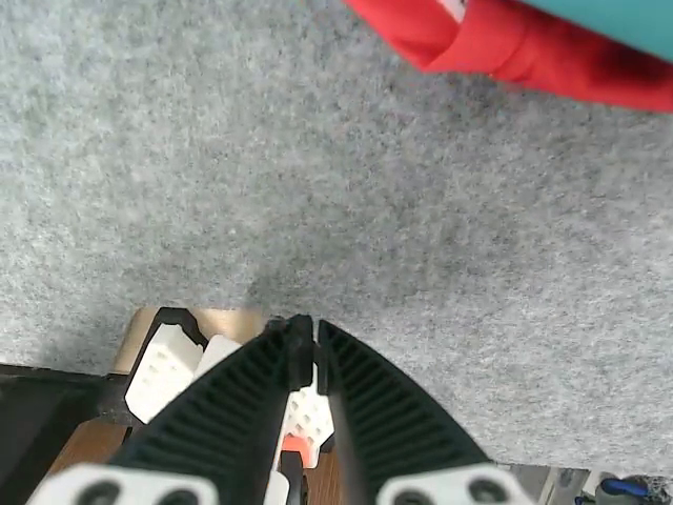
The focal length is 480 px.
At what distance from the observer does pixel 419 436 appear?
88 mm

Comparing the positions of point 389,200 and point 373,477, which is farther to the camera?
point 389,200

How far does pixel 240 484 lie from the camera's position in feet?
0.26

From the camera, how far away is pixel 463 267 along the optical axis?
19.5 centimetres

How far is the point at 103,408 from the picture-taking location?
27.5cm

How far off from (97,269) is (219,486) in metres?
0.17

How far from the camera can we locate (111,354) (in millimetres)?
252

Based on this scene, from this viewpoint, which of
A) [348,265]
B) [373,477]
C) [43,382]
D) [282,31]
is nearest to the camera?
[373,477]

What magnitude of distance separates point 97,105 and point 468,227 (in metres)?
0.15

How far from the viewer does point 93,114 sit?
0.18 metres

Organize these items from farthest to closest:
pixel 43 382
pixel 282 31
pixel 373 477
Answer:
pixel 43 382, pixel 282 31, pixel 373 477

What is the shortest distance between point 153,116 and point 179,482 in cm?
14.0

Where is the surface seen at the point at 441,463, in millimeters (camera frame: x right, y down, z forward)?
(18, 36, 81)

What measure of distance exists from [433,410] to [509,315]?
0.12 meters

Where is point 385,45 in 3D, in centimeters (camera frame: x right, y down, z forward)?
(1.7, -6.5, 15.3)

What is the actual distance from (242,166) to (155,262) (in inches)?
2.60

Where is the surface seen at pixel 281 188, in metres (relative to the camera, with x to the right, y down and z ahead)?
(-0.020, -0.024, 0.186)

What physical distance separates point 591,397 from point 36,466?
0.27 m

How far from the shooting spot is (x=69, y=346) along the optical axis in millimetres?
254

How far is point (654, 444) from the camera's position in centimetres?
23.4

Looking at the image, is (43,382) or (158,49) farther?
(43,382)

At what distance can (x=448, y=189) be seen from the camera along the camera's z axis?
0.18 meters

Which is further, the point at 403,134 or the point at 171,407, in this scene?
the point at 403,134
